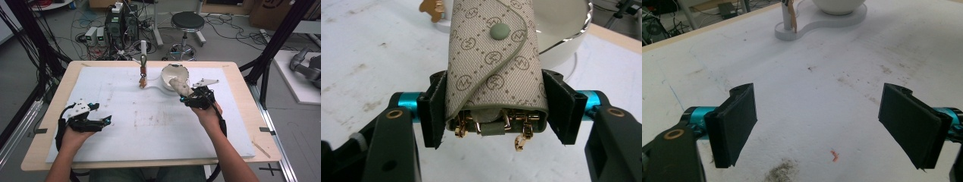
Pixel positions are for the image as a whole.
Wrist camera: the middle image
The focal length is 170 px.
Estimate the round grey-green snap button at pixel (500, 31)'s real width, not how big it looks in the image. -> approximately 1.1cm
